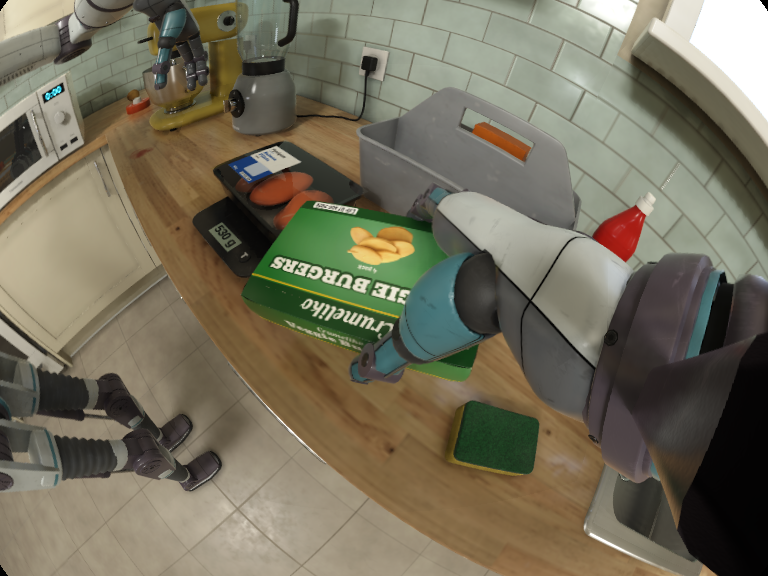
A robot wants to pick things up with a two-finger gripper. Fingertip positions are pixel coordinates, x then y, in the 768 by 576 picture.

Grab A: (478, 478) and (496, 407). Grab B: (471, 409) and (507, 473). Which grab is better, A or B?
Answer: A

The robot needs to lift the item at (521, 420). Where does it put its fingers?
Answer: [[481, 480], [491, 403]]

